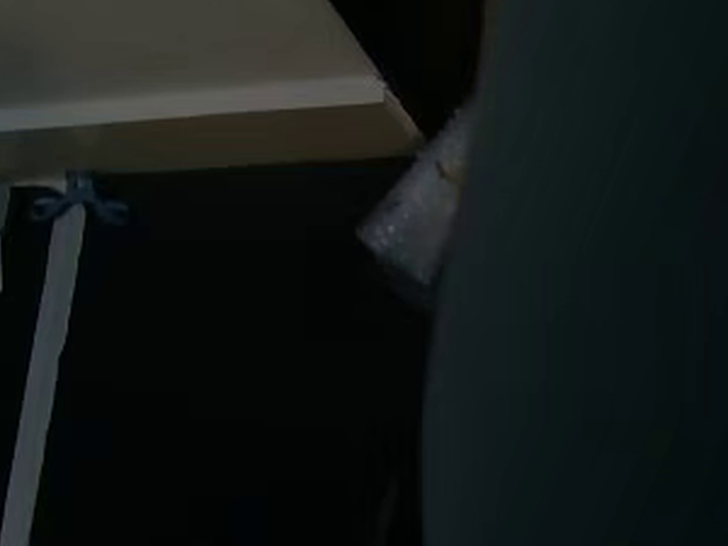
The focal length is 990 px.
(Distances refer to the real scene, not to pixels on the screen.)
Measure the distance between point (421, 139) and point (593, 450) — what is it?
67.6 cm

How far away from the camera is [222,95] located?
741mm

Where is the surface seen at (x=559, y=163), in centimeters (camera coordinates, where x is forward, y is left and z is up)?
(6.1, -1.2, 0.7)

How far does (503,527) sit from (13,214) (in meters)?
0.88

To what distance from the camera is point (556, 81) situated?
62mm

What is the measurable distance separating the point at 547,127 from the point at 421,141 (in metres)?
0.68

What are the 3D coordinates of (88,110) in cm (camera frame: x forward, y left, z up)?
(78.9, 20.4, 12.0)

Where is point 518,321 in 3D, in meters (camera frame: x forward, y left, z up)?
(0.063, -0.010, -0.003)

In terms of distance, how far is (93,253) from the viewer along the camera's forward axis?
2.771 feet

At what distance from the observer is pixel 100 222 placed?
0.85m

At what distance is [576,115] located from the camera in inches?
2.42

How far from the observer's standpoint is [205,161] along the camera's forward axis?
81.2 centimetres

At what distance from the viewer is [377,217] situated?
0.72m

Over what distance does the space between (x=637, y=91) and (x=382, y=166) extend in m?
0.71

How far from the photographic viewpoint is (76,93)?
0.77m

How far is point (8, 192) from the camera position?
2.905 feet
